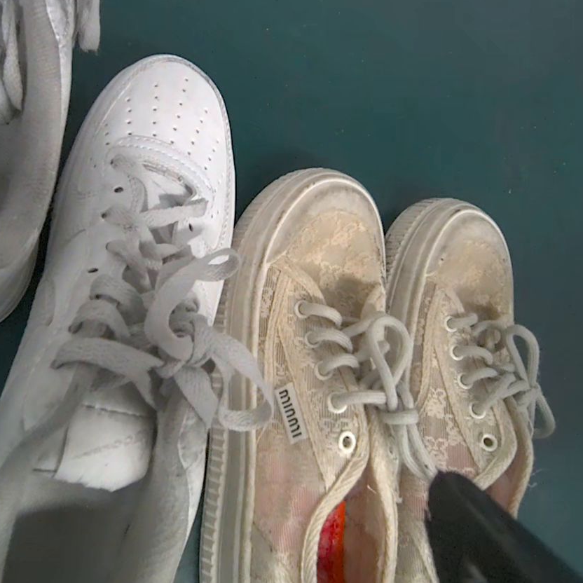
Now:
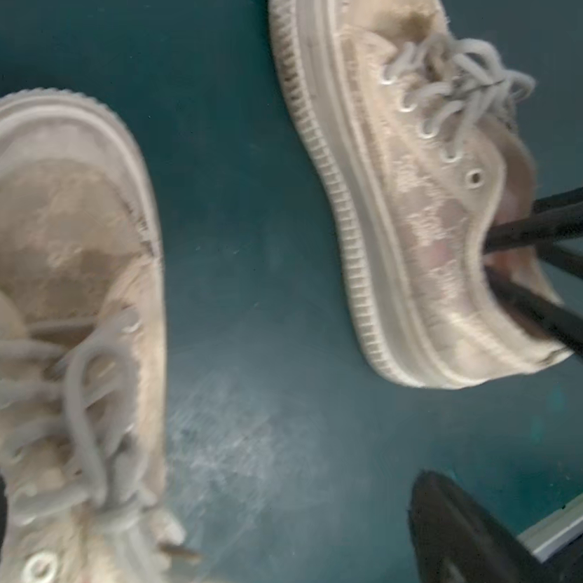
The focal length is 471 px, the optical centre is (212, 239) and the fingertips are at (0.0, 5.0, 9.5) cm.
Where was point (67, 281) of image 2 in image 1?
[328, 290]
